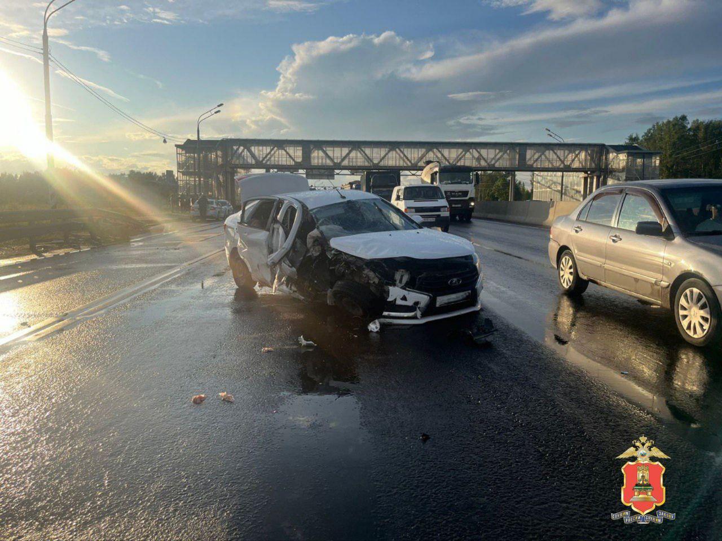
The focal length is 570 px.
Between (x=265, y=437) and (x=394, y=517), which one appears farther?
(x=265, y=437)

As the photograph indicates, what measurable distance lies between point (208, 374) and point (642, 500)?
3.70m

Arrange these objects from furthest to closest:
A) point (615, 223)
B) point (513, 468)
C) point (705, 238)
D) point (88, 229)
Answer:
1. point (88, 229)
2. point (615, 223)
3. point (705, 238)
4. point (513, 468)

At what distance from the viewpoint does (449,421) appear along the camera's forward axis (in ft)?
13.4

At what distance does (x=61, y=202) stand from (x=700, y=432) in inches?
1161

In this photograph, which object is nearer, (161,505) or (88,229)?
(161,505)

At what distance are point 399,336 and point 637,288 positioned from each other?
299 cm

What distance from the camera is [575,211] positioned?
9031 mm

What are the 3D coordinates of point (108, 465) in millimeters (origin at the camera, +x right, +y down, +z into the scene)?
(-1548, 1196, 3514)

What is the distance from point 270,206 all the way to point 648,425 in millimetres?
6629

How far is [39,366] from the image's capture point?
18.8 ft

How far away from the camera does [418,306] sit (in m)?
6.41

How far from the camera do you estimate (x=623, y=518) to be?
2895 mm

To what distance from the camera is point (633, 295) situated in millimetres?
7164

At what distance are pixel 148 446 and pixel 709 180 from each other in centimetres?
737

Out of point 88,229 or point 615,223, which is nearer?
point 615,223

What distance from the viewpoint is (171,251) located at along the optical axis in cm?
1836

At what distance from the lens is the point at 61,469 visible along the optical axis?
3473 millimetres

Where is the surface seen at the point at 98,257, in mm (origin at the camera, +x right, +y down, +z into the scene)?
(-7692, -389, 16859)

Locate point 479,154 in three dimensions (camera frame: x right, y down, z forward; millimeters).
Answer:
(14021, -13688, 67812)

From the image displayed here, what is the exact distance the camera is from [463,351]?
5949mm

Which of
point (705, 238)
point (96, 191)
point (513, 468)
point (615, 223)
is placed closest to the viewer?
point (513, 468)

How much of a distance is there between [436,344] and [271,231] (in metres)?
3.29
